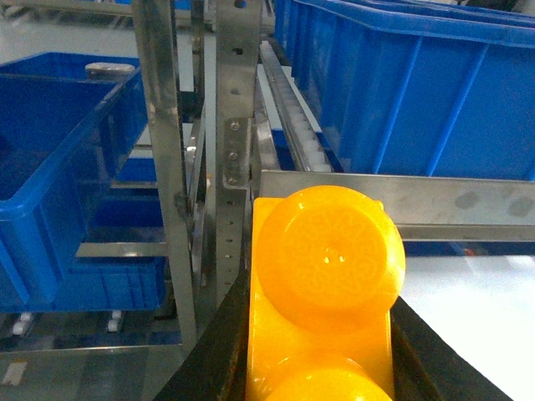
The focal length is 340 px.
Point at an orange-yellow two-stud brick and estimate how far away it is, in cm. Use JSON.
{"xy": [328, 260], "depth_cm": 6.4}
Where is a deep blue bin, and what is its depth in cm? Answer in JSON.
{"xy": [49, 167], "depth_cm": 40.9}
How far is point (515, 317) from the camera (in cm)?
47.1
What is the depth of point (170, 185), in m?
0.496
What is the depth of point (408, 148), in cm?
35.9
